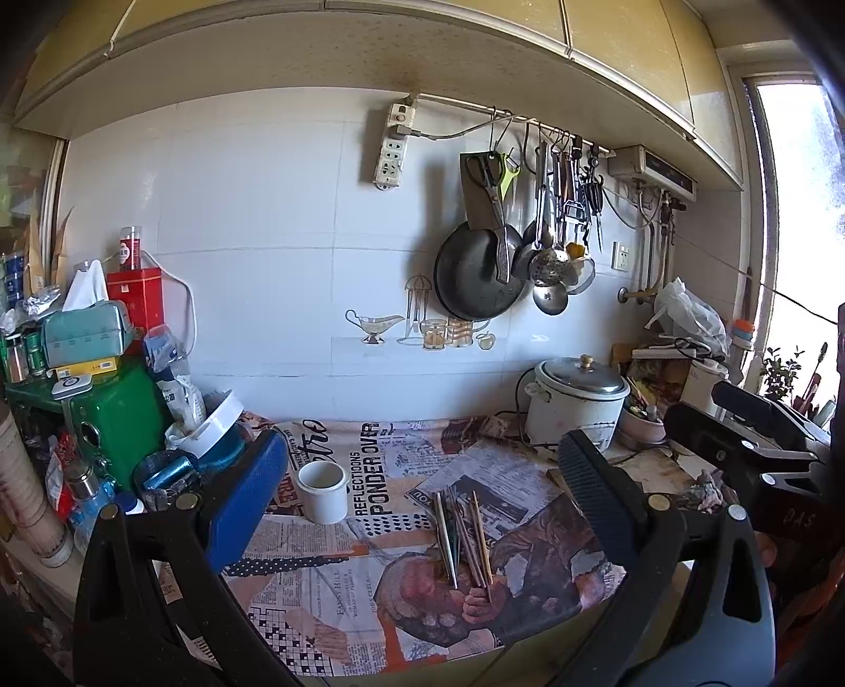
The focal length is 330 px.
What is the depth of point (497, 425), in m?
0.821
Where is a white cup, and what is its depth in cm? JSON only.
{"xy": [324, 499], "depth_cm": 47.9}
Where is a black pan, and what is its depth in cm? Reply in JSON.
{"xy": [468, 289], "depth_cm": 69.1}
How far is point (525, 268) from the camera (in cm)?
71.2
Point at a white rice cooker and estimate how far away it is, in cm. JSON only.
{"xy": [573, 392], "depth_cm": 66.4}
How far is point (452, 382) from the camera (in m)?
0.827
